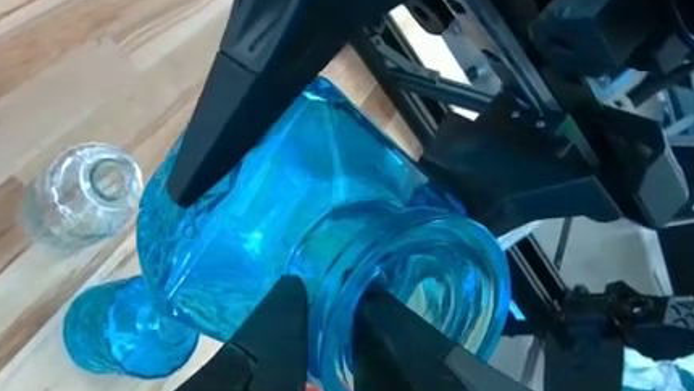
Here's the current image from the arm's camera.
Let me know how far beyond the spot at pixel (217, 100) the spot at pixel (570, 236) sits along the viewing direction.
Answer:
It's 289.3 centimetres deeper.
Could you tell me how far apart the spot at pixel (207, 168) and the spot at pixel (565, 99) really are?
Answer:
About 11.1 centimetres.
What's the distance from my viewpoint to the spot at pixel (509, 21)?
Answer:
About 14.2 centimetres from the camera.
